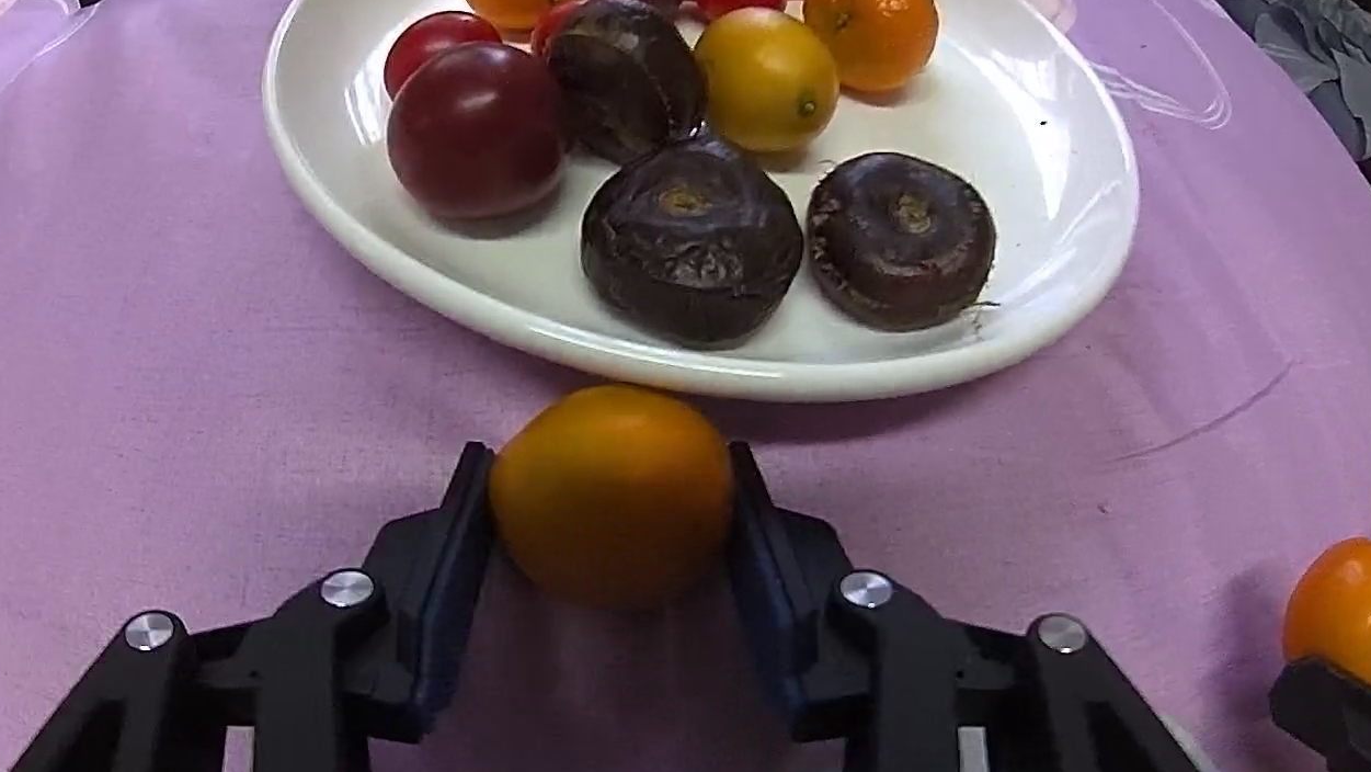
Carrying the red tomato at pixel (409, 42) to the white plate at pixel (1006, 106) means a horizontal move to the right in the frame.
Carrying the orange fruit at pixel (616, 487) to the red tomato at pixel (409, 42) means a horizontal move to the left in the frame.
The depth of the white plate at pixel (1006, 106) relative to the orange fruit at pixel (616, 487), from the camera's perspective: farther.
